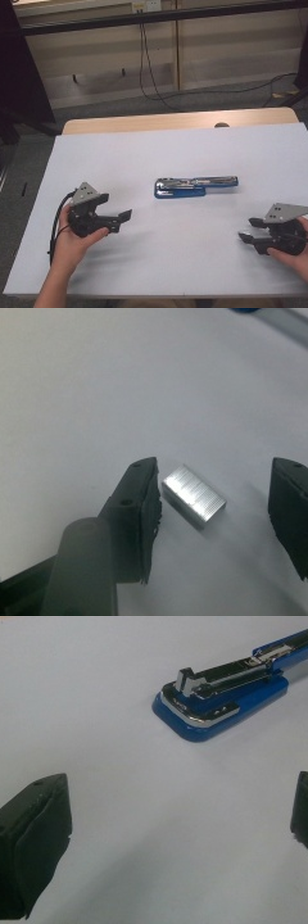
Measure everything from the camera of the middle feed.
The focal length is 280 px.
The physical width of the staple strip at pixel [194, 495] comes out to 0.6 inches.
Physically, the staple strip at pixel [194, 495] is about 1.0 inches in length.
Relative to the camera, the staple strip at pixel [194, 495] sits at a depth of 4.4 inches.
